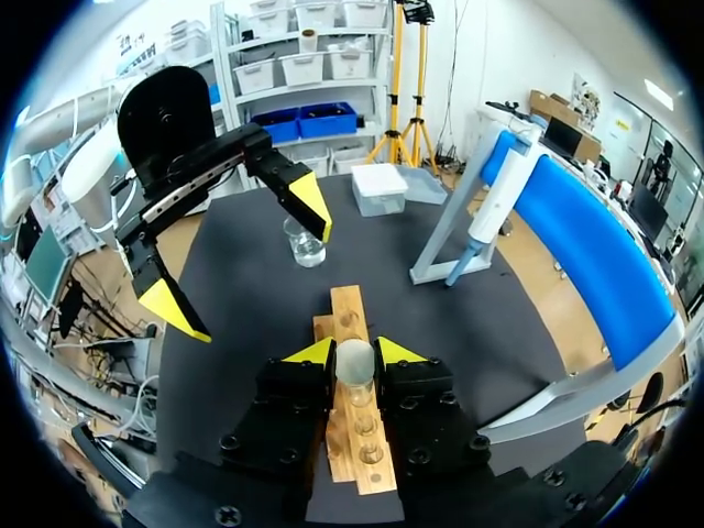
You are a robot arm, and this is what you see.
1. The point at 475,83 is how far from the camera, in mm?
1748
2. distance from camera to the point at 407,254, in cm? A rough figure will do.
43
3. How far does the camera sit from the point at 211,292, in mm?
380
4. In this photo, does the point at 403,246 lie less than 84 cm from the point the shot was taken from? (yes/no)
Yes
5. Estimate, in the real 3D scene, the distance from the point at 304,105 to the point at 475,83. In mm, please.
1853
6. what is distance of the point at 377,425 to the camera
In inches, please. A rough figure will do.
7
